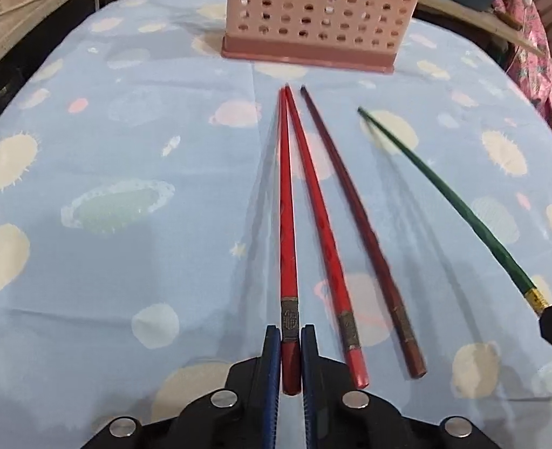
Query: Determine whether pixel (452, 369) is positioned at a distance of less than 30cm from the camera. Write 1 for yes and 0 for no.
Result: 1
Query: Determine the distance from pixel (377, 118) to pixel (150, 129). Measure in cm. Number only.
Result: 18.3
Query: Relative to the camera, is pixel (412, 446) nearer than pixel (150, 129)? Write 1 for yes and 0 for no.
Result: 1
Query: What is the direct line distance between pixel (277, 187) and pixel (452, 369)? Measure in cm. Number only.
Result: 15.1
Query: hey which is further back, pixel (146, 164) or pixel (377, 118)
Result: pixel (377, 118)
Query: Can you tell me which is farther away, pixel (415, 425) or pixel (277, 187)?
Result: pixel (277, 187)
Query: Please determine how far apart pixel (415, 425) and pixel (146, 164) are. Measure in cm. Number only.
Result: 20.6
